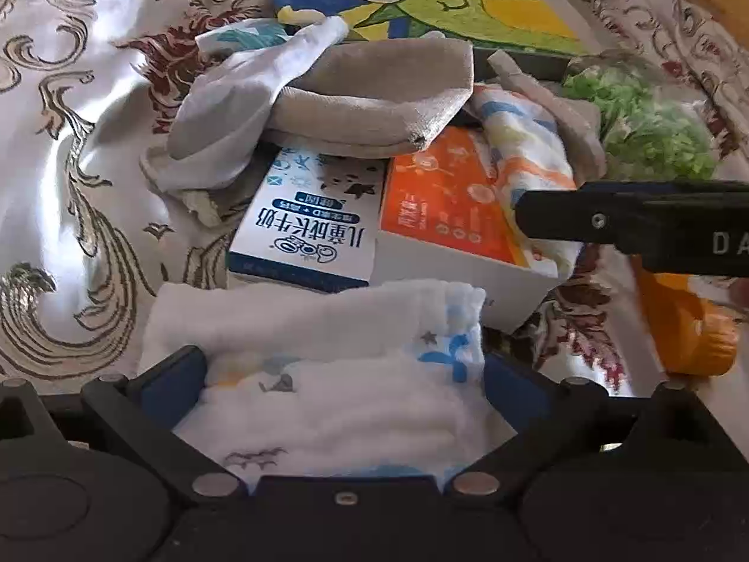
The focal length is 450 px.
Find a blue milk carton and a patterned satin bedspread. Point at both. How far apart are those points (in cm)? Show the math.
Blue milk carton: at (310, 223), depth ~ 17.3 cm
Patterned satin bedspread: at (22, 245), depth ~ 14.2 cm
Gap across the image ~ 11.5 cm
Depth gap = 17.3 - 14.2 = 3.1 cm
Straight-line distance = sqrt(gap across the image**2 + depth gap**2) = sqrt(11.5**2 + 3.1**2) = 11.9 cm
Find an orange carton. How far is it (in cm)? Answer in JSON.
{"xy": [446, 226], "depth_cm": 17.3}
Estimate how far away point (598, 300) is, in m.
0.227
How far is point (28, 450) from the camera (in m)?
0.056
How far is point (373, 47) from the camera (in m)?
0.221
